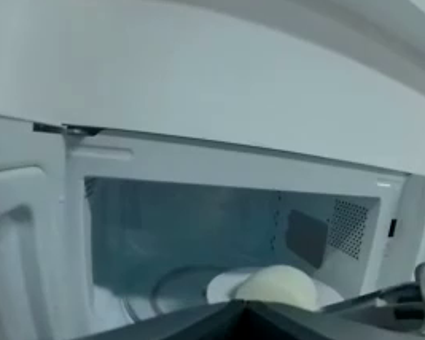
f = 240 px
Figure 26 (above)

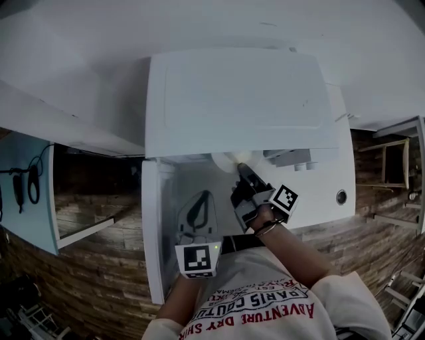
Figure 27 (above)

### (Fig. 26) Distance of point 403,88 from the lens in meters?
Around 0.635 meters.

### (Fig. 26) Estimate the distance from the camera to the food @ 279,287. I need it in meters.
Around 0.215 meters.

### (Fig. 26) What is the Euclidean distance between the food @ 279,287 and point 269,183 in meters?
Around 0.111 meters.

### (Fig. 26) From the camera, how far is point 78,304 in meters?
Around 0.164 meters.

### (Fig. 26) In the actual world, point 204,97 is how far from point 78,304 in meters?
Around 0.437 meters.

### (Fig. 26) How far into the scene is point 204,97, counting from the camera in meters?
Around 0.506 meters.

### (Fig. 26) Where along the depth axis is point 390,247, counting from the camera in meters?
Around 0.227 meters.

